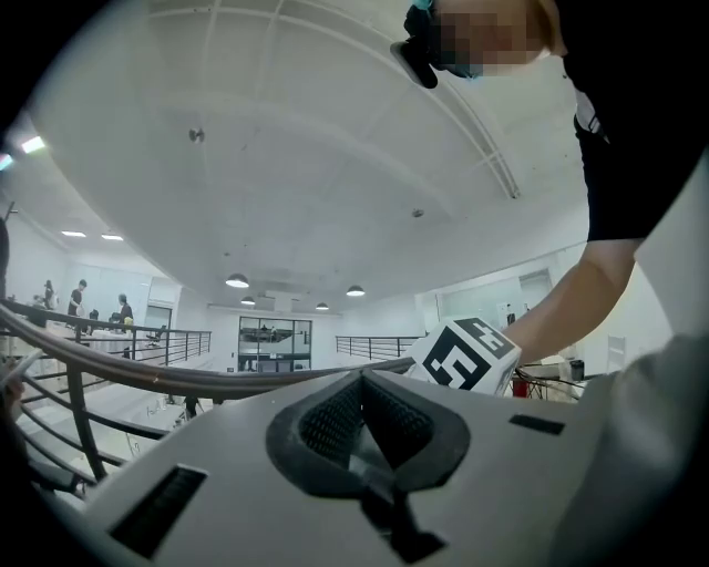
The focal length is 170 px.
**Question:** distance camera the point at (229, 202)
Report lengths in m.
**Answer:** 2.61 m

**Question:** What is the distance between the camera and the point at (417, 250) in m?
**Answer:** 4.11 m

**Question:** What's the as-the-crow-flies distance from the point at (452, 171) to the point at (229, 202) in m?
**Answer:** 4.05 m

**Question:** Depth comparison between the point at (308, 313) and the point at (475, 197): which is farther?
**Answer:** The point at (308, 313)

**Question:** The point at (424, 247) from the point at (308, 313), distance in m?
**Answer:** 4.90 m

**Question:** Does the point at (452, 171) appear closer to the camera than the point at (424, 247) in this picture? (Y/N)
**Answer:** Y

**Question:** From the camera, how far is the point at (214, 198) in m?
**Answer:** 2.42 m

